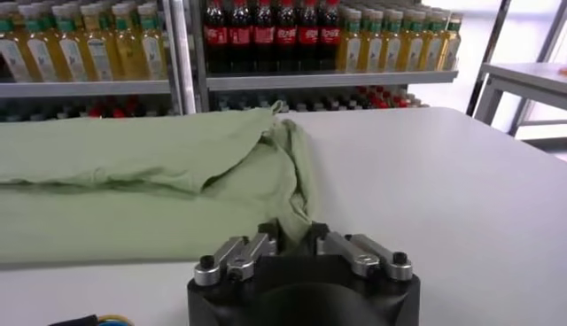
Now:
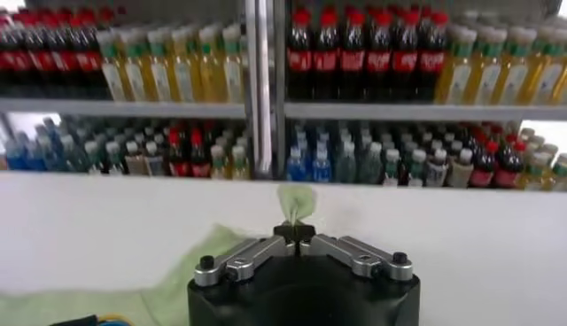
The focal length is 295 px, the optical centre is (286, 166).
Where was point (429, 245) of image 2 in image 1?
[322, 139]
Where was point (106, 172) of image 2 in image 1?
hidden
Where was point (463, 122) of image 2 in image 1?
[361, 89]
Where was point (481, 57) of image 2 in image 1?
[366, 32]
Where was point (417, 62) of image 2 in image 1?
[319, 36]
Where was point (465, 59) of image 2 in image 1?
[355, 34]
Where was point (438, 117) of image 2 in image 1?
[341, 83]
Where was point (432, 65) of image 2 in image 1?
[331, 39]
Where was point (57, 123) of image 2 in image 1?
out of view
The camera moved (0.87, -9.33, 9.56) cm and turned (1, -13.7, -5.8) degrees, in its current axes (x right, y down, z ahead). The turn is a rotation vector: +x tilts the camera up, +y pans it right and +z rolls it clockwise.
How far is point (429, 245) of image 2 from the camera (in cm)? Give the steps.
In image 1: (322, 139)
Lens distortion: small
Corrected for the turn = (322, 139) rotated by (-1, 13.7, 5.8) degrees = (400, 150)
Disparity in y = 150 − 245 = -95 px
Pixels from centre = 150 − 166 = -16 px
Depth = (focal length × move down − pixels from centre × move ahead) / disparity = (295 × (-9.33) − (-16) × 9.56) / (-95) = (-2752.35 − (-152.96)) / (-95) = -2599.39 / (-95) = 27.4 cm
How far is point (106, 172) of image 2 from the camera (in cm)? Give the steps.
In image 1: hidden, so can't triangulate
Depth by eye ≈ 102.3 cm
